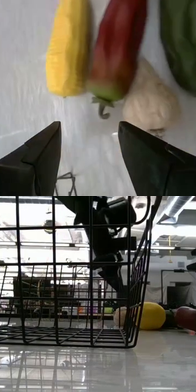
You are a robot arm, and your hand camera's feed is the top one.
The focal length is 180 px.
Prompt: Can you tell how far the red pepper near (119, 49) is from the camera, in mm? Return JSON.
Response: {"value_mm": 155}

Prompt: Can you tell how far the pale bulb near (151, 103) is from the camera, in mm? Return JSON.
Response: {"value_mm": 157}

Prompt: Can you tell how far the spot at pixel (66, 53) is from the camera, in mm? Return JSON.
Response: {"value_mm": 166}

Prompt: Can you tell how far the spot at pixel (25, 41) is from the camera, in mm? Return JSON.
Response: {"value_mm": 218}

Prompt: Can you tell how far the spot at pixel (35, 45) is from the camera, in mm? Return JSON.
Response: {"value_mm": 215}

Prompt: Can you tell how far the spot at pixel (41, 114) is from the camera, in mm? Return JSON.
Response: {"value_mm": 215}

